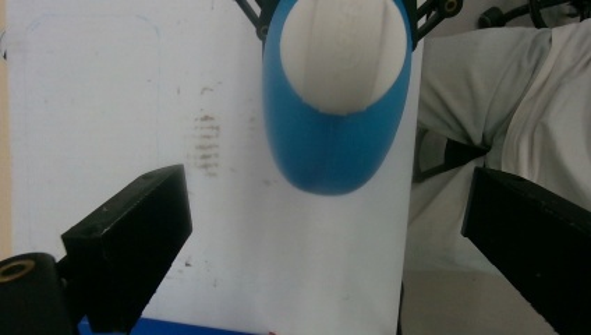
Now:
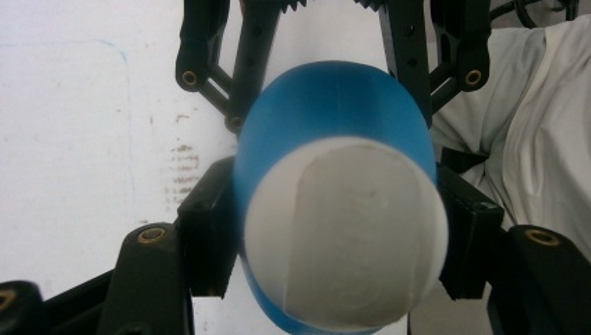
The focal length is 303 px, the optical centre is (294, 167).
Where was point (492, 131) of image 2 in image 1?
[494, 126]
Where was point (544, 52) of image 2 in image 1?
[549, 51]
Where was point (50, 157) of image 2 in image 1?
[85, 119]
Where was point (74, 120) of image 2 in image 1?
[108, 87]
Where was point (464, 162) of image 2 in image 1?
[466, 155]
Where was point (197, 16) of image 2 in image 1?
moved
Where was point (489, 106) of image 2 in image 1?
[494, 100]
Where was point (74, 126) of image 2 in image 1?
[108, 92]
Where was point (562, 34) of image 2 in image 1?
[567, 35]
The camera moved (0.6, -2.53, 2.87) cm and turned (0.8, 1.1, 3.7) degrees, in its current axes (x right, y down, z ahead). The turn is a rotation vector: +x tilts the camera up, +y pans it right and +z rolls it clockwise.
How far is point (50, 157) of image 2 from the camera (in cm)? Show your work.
Match in image 1: (85, 119)
Lens distortion: small
With the camera's turn undone = (85, 119) rotated by (-0.8, -1.1, -3.7) degrees = (74, 137)
Parallax in x = 74 - 50 = 24 px
Pixels from centre = 74 - 294 = -220 px
Depth = (focal length × move right - pixels from centre × move ahead) / parallax = (303 × 0.6 - (-220) × 2.87) / 24 = (181.8 - (-631.4)) / 24 = 813.2 / 24 = 33.9 cm
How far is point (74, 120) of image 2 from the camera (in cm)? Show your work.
Match in image 1: (108, 87)
Lens distortion: small
With the camera's turn undone = (108, 87) rotated by (-0.8, -1.1, -3.7) degrees = (96, 103)
Parallax in x = 96 - 74 = 22 px
Pixels from centre = 96 - 294 = -198 px
Depth = (focal length × move right - pixels from centre × move ahead) / parallax = (303 × 0.6 - (-198) × 2.87) / 22 = (181.8 - (-568.26)) / 22 = 750.06 / 22 = 34.1 cm
